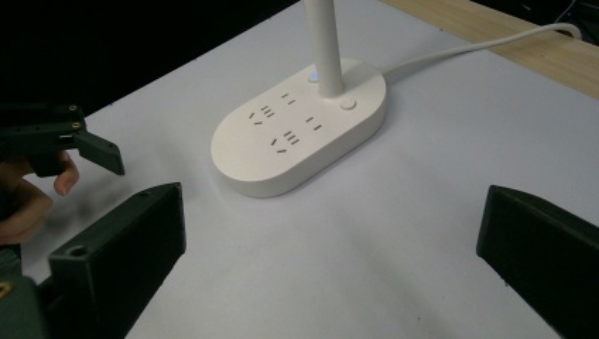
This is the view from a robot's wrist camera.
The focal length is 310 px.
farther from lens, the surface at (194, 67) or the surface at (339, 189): The surface at (194, 67)
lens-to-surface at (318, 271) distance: 234 millimeters
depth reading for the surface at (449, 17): 407 millimeters
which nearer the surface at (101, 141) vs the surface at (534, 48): The surface at (101, 141)
